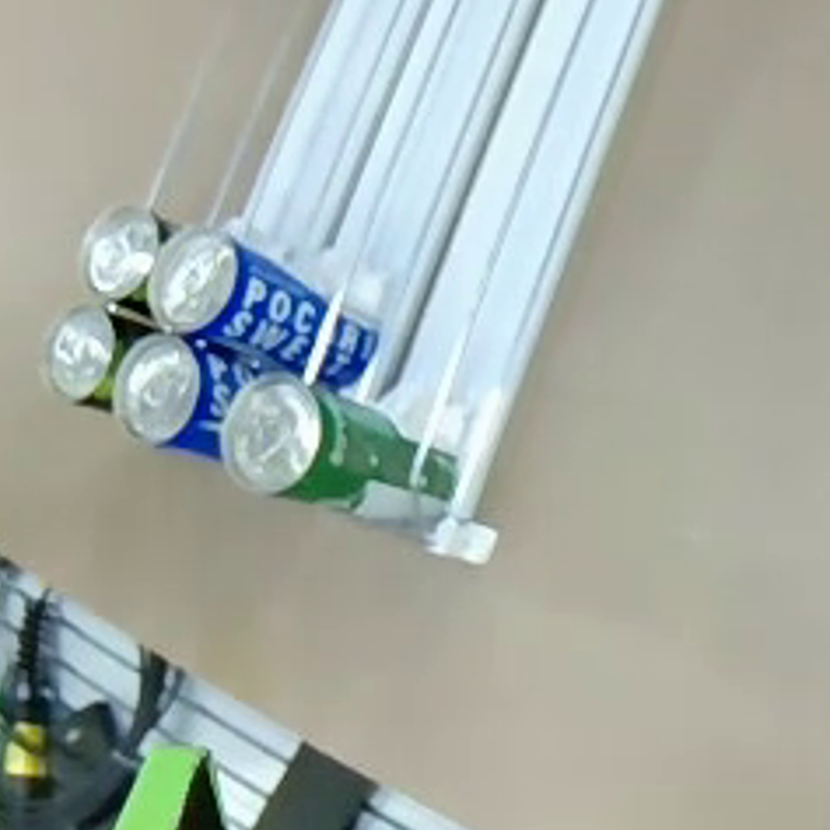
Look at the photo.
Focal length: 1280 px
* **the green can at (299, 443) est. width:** 45 mm.
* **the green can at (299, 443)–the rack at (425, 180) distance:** 218 mm.
